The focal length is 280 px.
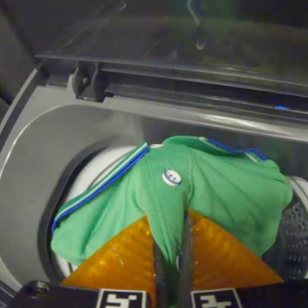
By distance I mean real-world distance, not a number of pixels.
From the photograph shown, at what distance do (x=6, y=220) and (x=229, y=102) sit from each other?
20.5 centimetres

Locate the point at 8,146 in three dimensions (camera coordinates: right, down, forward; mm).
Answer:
(-126, -2, 215)

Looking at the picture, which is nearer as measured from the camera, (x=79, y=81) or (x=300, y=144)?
(x=300, y=144)

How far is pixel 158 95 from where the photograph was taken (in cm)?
19.2

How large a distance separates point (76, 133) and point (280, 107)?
0.545ft

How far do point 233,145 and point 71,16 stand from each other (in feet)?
0.509

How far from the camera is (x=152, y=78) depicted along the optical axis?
0.192 meters

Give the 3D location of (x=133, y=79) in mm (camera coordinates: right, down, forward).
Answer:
(-16, -63, 200)

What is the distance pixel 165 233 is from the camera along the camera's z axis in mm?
126

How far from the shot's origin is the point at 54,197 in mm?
237

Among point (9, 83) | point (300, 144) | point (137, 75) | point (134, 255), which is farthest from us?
point (9, 83)

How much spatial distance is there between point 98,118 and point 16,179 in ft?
0.307

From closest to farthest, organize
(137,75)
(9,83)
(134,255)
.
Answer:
(134,255) → (137,75) → (9,83)

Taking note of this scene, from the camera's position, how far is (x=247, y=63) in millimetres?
167

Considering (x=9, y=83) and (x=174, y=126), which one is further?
(x=9, y=83)

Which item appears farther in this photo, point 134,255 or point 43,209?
point 43,209

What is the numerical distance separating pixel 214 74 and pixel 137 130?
7.7 cm

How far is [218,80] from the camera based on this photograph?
0.173 metres

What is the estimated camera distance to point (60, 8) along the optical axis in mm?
162

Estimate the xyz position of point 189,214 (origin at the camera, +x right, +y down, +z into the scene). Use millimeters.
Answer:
(17, 36, 138)

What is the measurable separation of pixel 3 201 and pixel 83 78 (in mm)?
137

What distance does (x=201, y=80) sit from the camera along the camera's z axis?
0.177 metres

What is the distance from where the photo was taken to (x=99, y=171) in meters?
0.248
